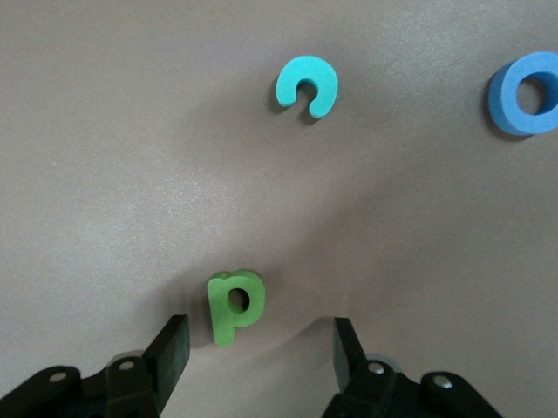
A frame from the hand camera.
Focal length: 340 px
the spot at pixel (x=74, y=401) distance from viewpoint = 10 cm
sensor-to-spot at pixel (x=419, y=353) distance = 16 cm
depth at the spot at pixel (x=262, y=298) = 15 cm
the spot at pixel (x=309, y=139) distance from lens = 15 cm
